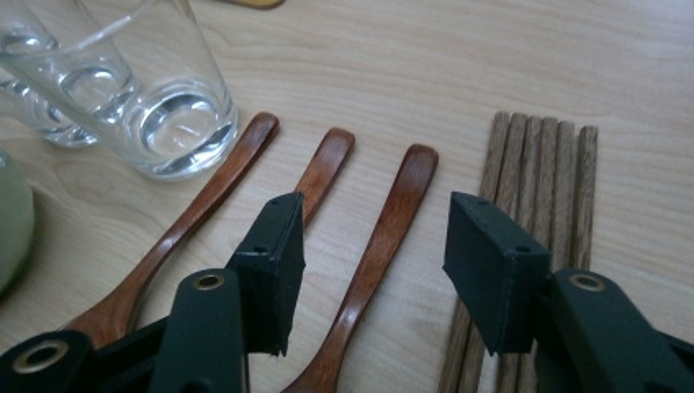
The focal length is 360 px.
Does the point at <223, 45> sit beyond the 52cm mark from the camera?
No
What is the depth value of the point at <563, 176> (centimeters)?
15.5cm
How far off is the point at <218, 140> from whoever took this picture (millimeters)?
187mm
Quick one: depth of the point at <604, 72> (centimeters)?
18.8cm
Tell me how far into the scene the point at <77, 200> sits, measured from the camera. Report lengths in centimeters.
18.9cm
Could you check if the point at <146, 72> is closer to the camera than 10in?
Yes
